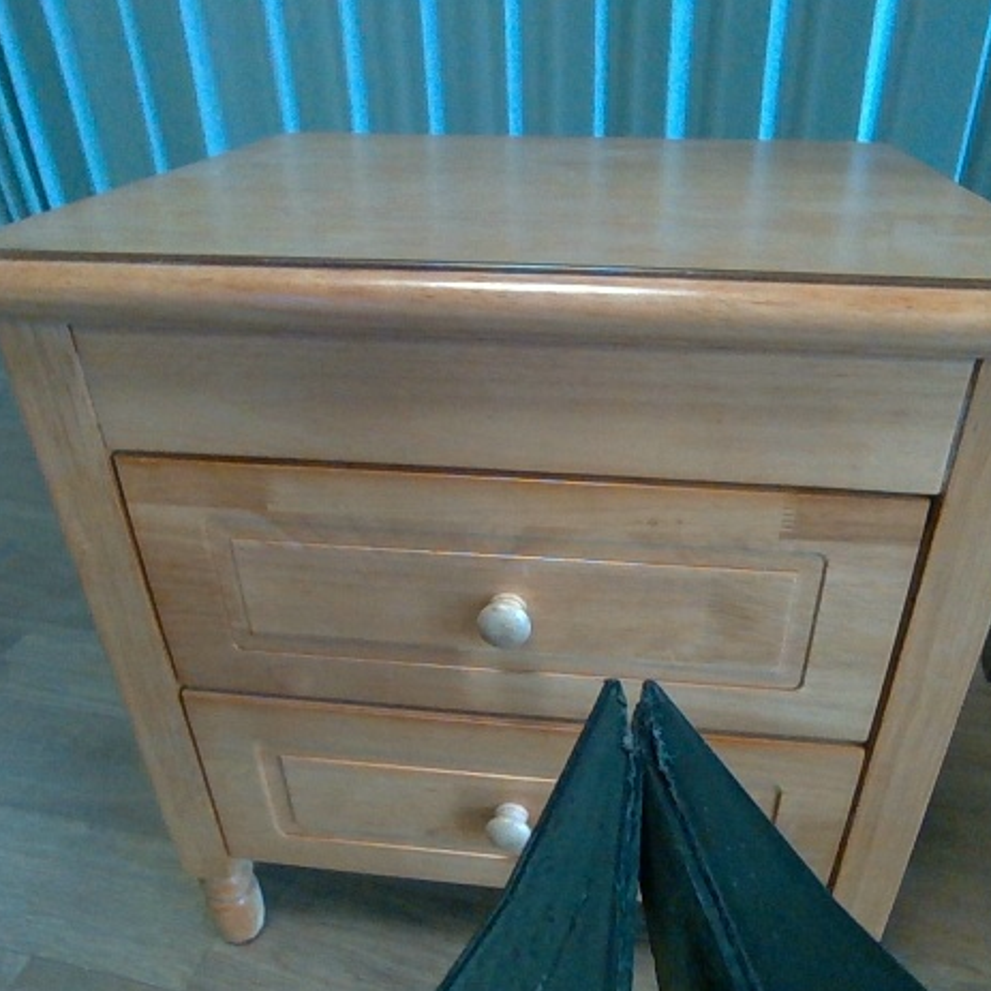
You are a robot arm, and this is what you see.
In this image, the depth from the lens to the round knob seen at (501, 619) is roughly 39.5 centimetres.
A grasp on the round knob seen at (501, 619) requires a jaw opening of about 2.5 centimetres.
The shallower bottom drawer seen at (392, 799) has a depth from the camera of 50.3 centimetres.
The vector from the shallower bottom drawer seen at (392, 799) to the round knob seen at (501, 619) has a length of 17.6 centimetres.
